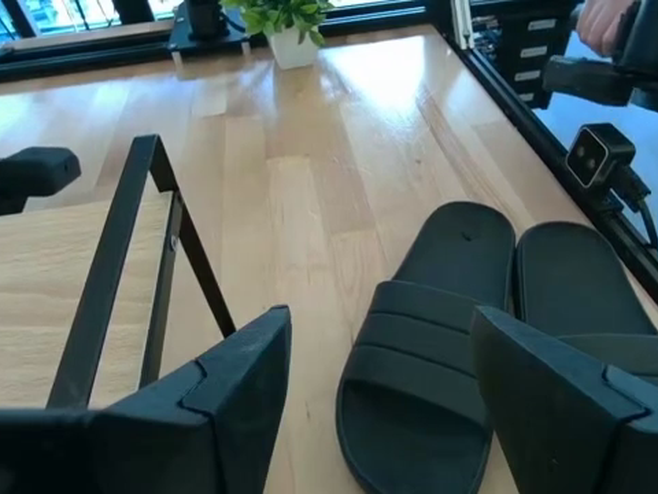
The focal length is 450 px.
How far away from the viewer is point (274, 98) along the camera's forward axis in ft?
1.981

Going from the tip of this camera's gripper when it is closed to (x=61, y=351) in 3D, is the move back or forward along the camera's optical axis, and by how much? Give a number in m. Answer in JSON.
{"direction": "forward", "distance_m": 0.039}

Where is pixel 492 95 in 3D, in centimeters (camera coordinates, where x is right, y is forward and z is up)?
(21.8, 58.7, 20.1)

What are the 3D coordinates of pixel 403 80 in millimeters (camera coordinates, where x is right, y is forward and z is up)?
(105, 622, 234)

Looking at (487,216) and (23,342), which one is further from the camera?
(487,216)

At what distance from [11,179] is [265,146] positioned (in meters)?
0.253

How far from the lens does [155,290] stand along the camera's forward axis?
0.173m

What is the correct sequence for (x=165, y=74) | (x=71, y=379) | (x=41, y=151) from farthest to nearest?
(x=165, y=74), (x=41, y=151), (x=71, y=379)

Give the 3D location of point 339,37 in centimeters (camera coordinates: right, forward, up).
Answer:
(1.7, 74.0, 34.9)

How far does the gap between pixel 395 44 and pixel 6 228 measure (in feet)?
2.148

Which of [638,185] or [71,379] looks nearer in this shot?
[71,379]

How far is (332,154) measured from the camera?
0.500 metres

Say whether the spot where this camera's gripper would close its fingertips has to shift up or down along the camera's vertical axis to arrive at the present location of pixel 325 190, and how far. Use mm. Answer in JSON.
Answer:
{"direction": "up", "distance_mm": 78}

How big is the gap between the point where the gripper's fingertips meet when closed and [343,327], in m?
0.229

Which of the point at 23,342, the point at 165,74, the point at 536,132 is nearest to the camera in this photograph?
the point at 23,342

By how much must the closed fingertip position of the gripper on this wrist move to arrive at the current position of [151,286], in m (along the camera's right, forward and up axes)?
(-0.081, 0.066, 0.004)

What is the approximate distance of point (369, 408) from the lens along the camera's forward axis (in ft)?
0.888

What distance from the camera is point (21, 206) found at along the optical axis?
385mm

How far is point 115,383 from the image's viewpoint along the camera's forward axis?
0.461ft

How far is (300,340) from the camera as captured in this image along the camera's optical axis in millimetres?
329

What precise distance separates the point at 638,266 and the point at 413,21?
0.576 m

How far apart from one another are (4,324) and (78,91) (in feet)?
2.022

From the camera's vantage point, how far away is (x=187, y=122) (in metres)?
0.568

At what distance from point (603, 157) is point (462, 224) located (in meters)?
0.146

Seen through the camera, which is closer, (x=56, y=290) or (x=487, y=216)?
(x=56, y=290)

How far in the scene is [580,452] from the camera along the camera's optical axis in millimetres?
63

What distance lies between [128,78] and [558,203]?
2.050 feet
